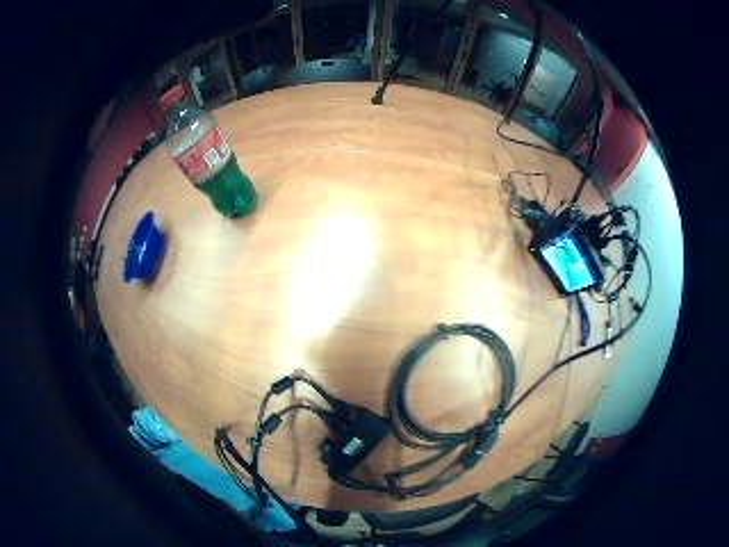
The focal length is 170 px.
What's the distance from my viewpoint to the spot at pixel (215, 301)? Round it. 18 centimetres.
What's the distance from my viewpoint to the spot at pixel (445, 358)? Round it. 16 centimetres.
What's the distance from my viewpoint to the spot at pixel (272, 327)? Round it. 17 centimetres.
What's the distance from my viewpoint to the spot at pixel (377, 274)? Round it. 19 centimetres.
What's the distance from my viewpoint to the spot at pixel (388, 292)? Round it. 18 centimetres.
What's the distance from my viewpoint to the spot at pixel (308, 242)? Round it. 21 centimetres.
